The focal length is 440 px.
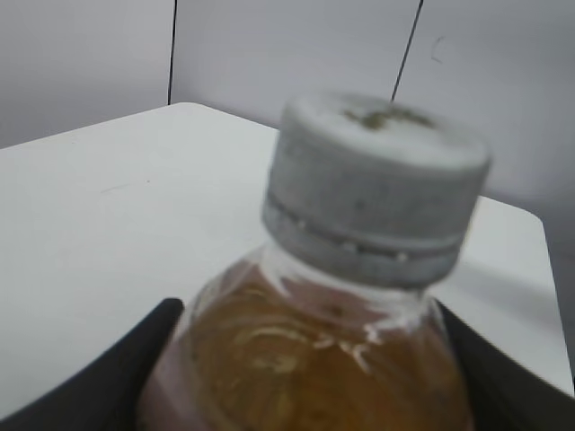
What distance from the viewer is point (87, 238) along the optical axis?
0.38 m

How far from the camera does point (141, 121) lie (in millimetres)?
647

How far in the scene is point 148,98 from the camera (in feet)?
2.55

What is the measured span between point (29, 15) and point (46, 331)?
458 millimetres

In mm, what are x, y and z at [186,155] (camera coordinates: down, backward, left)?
(-58, -570, 131)

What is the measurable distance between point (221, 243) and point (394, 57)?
1.259 feet

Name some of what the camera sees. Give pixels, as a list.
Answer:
- bottle (305,351)
- cap (377,180)

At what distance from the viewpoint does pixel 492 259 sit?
1.547 feet

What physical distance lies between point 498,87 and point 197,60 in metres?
0.47

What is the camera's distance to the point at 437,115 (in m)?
0.63

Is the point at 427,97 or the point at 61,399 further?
the point at 427,97

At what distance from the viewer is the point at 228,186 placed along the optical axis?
515mm

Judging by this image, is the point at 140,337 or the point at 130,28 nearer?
the point at 140,337

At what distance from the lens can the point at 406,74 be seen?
0.63 m

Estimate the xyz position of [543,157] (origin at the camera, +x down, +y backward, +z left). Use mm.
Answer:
(-57, -586, -336)

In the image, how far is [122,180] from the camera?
48.1 centimetres

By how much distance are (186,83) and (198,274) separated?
0.51m

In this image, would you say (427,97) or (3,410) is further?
(427,97)
